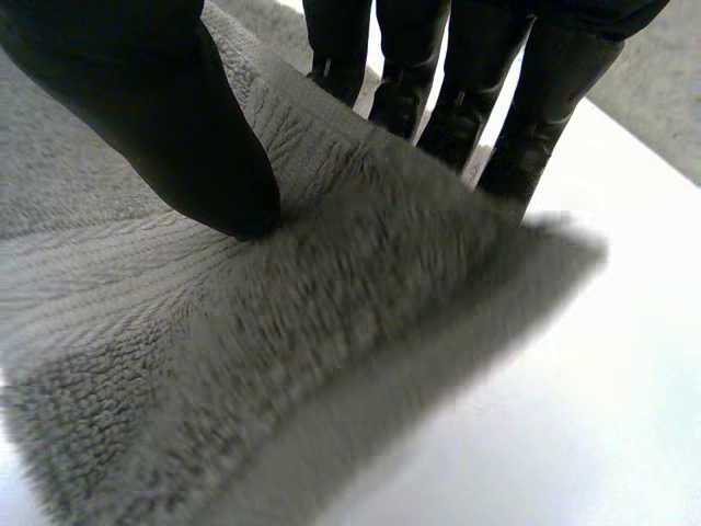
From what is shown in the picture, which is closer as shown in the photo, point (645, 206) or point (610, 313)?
point (610, 313)

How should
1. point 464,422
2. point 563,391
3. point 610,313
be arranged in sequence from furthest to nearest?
point 610,313, point 563,391, point 464,422

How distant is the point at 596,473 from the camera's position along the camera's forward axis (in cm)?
16.3

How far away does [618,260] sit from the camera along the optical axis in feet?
0.918

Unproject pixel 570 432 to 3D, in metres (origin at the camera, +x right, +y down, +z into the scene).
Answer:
(0.090, 0.069, 0.171)

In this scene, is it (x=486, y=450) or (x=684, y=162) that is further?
(x=684, y=162)

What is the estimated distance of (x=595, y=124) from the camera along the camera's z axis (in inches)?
18.34

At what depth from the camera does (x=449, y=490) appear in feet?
0.451

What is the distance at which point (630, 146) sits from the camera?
467 millimetres

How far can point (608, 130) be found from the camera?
1.540 feet

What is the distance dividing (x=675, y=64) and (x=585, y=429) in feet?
1.552

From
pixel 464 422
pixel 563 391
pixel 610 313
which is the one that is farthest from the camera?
pixel 610 313

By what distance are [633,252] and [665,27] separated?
32.5 centimetres

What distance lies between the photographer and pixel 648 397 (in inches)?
7.99

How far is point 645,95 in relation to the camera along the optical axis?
1.592ft

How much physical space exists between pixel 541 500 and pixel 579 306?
11.6 cm

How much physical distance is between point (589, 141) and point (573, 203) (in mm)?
148

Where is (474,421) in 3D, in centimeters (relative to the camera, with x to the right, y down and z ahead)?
(4.7, 5.9, 15.8)

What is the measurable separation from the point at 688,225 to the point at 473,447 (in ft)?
1.168

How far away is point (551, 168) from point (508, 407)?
9.11 inches

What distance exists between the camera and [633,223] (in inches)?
12.96

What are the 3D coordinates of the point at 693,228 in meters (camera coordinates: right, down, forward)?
(0.306, -0.027, 0.376)

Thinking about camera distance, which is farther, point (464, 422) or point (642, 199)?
point (642, 199)
